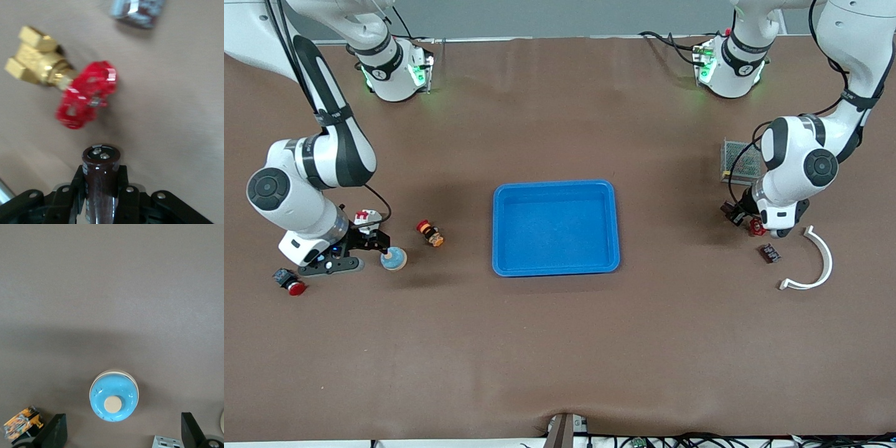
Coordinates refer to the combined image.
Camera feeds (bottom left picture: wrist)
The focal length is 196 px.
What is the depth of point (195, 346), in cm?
25.8
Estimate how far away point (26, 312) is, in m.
0.25
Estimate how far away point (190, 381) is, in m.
0.26
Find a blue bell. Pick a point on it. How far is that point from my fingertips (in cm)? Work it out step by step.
Where the fingertips would meet: pixel (123, 416), depth ≈ 16.4 cm
Blue bell: pixel (113, 396), depth ≈ 22.4 cm
Ahead = object depth - fingertip depth = 22.4 - 16.4 = 6.0 cm
Right of the fingertips ≈ -1.6 cm
Down from the fingertips ≈ -0.1 cm
Total distance = √(ahead² + right² + down²) = √(6.0² + (-1.6)² + (-0.1)²) = 6.2 cm
